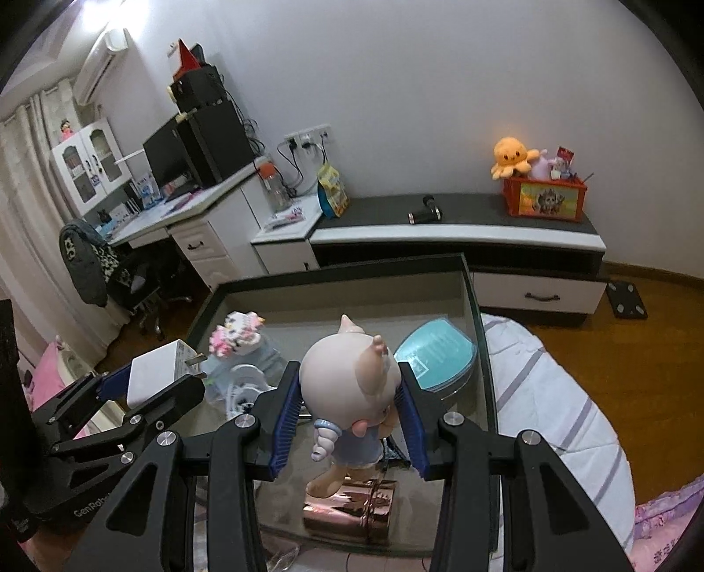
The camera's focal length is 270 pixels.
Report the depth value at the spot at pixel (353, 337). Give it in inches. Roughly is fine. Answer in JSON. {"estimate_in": 4}
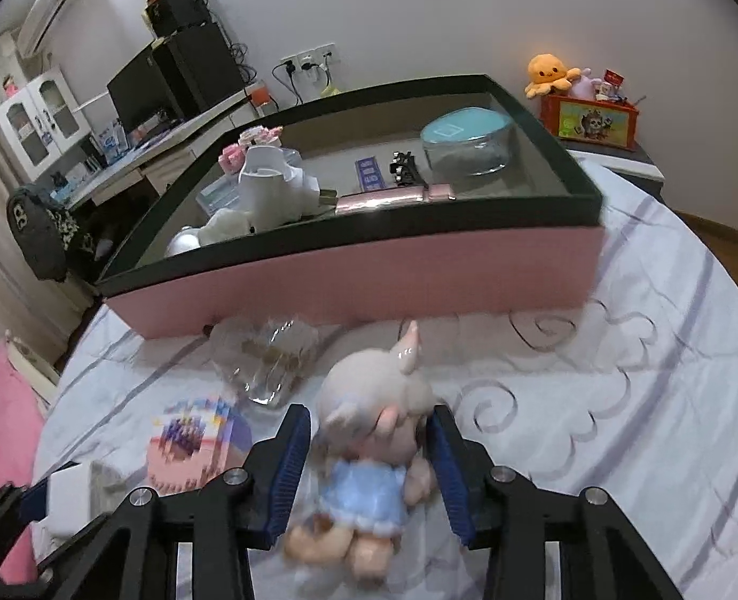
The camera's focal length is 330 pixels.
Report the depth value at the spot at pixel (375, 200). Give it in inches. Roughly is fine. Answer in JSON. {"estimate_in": 5}
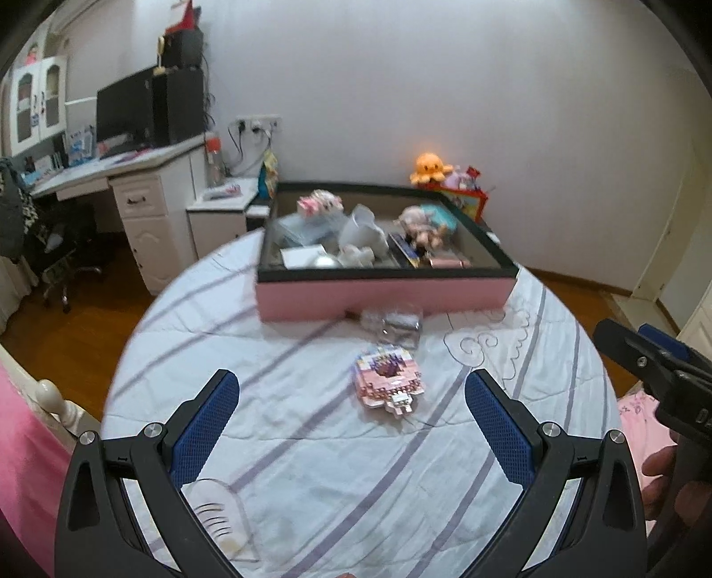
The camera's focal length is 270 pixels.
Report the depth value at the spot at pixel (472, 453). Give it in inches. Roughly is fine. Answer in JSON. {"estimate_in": 7}
